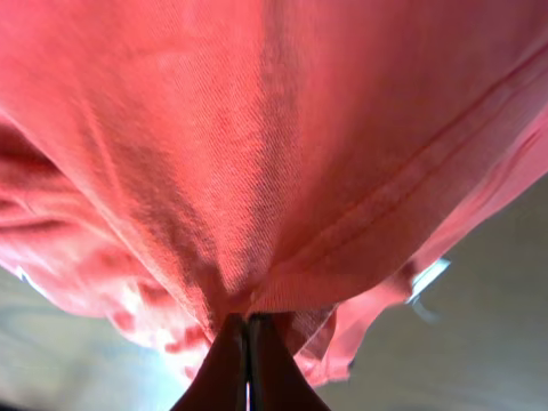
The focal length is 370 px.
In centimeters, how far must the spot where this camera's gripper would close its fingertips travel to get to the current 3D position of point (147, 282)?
12.4

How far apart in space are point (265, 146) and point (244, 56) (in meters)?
0.033

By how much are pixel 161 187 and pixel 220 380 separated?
0.103 meters

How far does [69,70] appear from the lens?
0.145 metres

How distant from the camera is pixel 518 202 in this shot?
16.6 cm

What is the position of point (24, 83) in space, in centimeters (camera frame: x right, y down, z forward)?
(-10.5, -5.1, 14.7)

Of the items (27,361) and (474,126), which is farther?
(27,361)

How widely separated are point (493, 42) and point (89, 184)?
16.2 centimetres

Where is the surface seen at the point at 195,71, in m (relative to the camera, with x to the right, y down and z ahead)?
(-0.030, -0.051, 0.138)

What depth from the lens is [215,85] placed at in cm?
13.8

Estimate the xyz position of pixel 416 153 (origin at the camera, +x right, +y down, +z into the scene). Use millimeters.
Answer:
(54, -20, 145)

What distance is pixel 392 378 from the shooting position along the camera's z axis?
247 millimetres

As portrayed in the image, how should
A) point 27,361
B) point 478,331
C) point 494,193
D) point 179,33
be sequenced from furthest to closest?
point 27,361 > point 478,331 > point 494,193 > point 179,33

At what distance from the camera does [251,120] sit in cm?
13.7

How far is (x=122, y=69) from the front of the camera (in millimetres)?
143

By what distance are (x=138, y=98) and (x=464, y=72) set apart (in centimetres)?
12.2

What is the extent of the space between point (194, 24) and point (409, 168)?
0.316 feet

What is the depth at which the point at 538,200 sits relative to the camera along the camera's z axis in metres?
0.165

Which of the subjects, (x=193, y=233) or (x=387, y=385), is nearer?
(x=193, y=233)

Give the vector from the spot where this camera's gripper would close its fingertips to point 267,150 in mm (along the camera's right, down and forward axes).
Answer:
(5, -55, 44)

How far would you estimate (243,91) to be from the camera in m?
0.136

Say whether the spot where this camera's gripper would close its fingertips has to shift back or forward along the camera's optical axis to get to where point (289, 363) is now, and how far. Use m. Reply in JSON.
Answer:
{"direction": "back", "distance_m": 0.028}

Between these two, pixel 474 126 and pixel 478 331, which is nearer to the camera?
pixel 474 126

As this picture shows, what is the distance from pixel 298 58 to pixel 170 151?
0.200ft

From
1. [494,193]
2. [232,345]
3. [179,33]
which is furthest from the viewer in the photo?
[494,193]

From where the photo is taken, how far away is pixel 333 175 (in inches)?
5.74

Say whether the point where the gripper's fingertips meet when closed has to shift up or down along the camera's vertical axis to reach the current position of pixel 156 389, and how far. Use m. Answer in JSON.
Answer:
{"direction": "down", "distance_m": 0.122}
